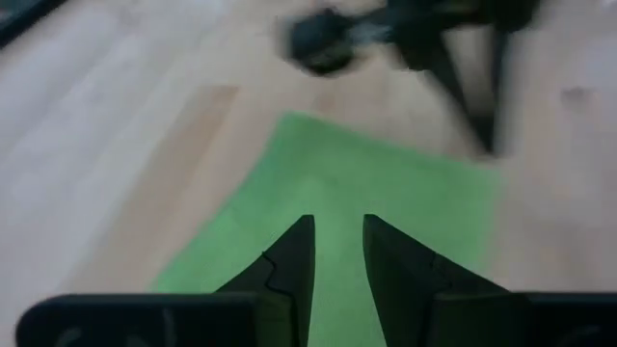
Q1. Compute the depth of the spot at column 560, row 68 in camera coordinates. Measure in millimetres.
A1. About 265 mm

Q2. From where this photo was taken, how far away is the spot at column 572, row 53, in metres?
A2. About 0.274 m

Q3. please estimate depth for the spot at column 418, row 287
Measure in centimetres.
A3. About 6.3 cm

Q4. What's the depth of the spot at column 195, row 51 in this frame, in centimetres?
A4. About 34.2 cm

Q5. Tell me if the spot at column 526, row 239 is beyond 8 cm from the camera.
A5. Yes

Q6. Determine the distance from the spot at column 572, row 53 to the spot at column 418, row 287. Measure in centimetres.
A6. About 32.6 cm

